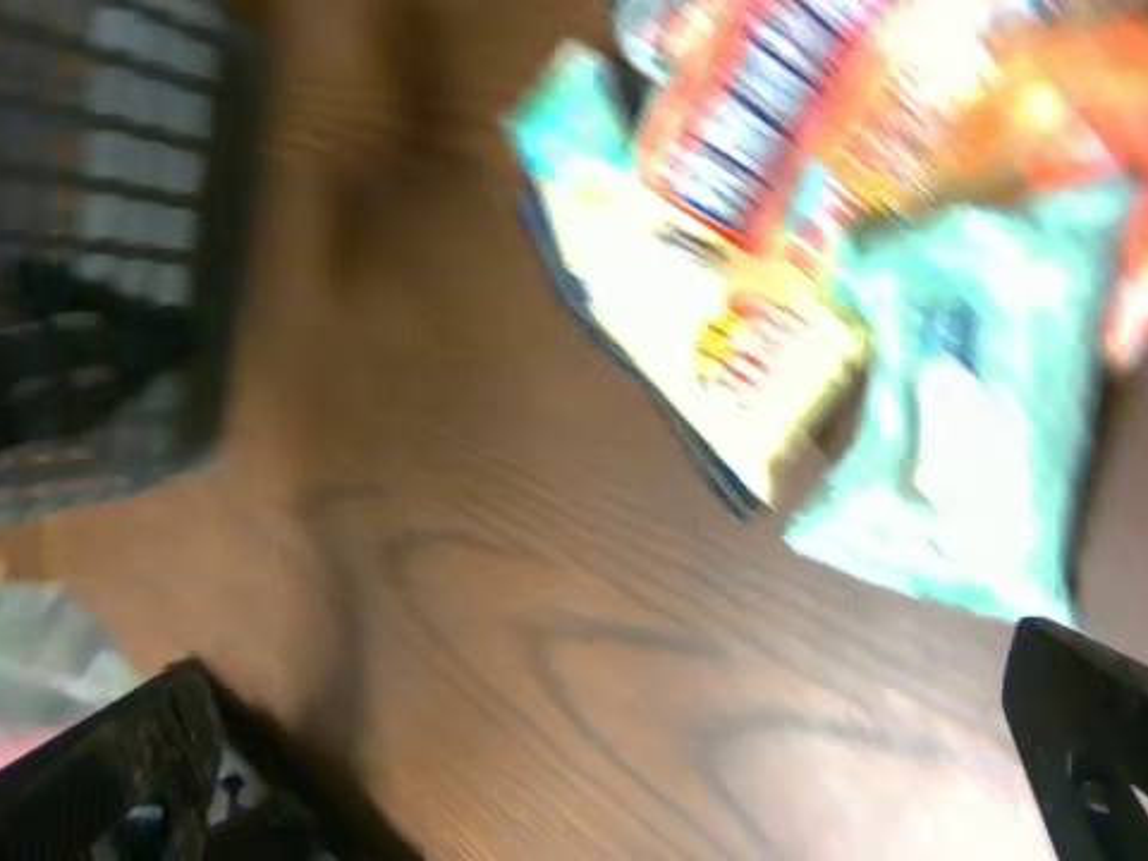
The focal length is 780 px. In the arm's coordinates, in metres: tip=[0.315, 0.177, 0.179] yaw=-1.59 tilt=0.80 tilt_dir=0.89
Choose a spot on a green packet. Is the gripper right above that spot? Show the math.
Green packet: pixel (941, 513)
Spot straight below the gripper: (954, 564)
Gap right in the image ≈ -0.001 m
Gap up in the image ≈ 0.016 m
Image right, in the arm's axes = (cos(yaw), sin(yaw)) = (cos(-1.59), sin(-1.59)) = (-0.019, -1.000)
Image up, in the arm's axes = (-sin(yaw), cos(yaw)) = (1.000, -0.019)
Move = gap right × image right + gap up × image up = -0.001 × (-0.019, -1.000) + 0.016 × (1.000, -0.019) = (0.016, 0.001) m
Target = tip + move = (0.315, 0.177) + (0.016, 0.001) = (0.331, 0.178) m
Length of the move = √(0.016² + 0.001²) = 0.016 m
Lined up (within 0.02 m)? 0.016 < 0.02, so yes
